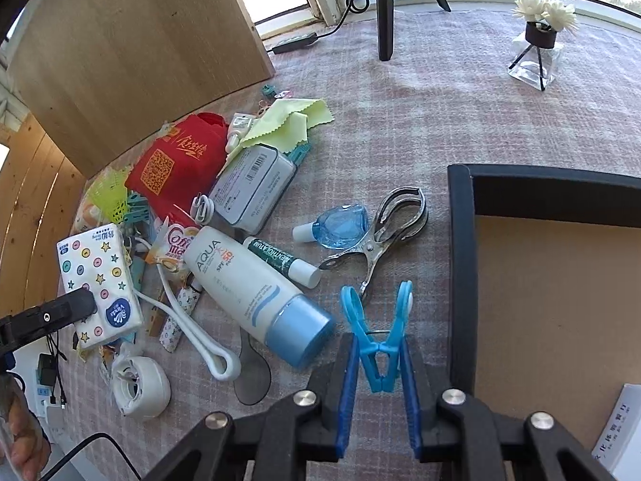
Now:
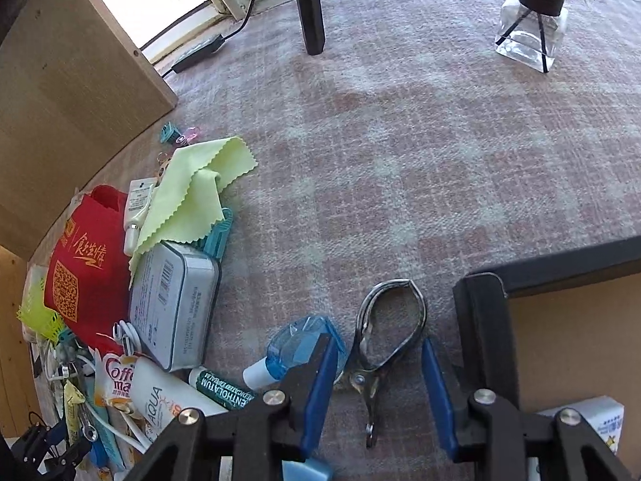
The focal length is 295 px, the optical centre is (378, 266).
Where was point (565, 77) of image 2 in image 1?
[558, 95]
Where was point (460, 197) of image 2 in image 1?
[463, 154]
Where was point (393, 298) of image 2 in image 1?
[408, 205]
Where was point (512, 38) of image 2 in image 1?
[523, 66]
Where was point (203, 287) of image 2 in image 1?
[283, 175]
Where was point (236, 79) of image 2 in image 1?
[325, 66]
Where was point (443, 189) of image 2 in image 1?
[452, 148]
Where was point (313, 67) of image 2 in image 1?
[382, 68]
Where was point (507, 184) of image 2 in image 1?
[497, 151]
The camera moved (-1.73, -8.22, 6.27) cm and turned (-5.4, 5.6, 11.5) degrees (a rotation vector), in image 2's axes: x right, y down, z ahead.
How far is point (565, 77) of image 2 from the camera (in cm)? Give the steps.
In image 1: (558, 95)
Lens distortion: too large to triangulate
Depth by eye ~ 14.7 cm
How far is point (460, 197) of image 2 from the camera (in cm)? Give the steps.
In image 1: (463, 154)
Lens distortion: too large to triangulate
Depth by eye ~ 14.6 cm
